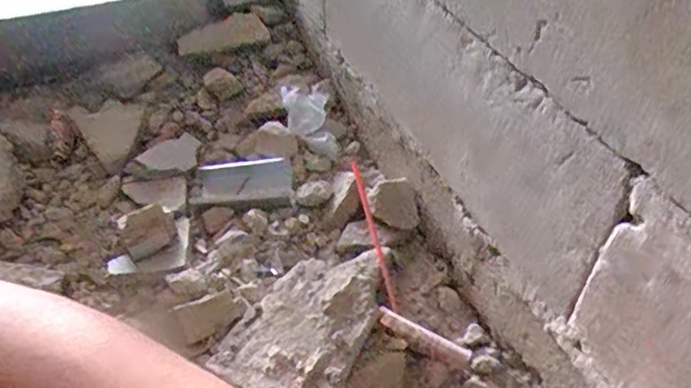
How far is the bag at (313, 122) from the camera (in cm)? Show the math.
Opposite edges: (314, 87), (329, 158)
Physical size ≈ 11.6 cm
Size in the image = sqrt((329 - 314)^2 + (158 - 87)^2) = 73 px
Focal length ≈ 560 px
Depth = focal length * physical size / size in the image = 560 * 11.6 / 73 = 89.0 cm
